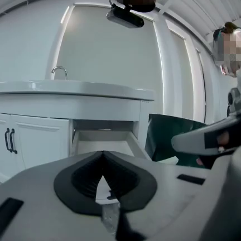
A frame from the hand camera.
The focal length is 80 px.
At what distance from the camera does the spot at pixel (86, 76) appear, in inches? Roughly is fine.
It's about 32 inches away.
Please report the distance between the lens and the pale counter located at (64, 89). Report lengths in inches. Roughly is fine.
Maybe 9 inches.
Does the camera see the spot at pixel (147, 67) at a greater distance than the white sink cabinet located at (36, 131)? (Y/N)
Y
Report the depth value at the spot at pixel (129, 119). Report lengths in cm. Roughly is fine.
36 centimeters, roughly.
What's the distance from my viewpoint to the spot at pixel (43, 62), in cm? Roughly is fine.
Approximately 49 centimeters.
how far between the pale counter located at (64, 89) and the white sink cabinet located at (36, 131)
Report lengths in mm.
Somewhere around 206 millimeters.
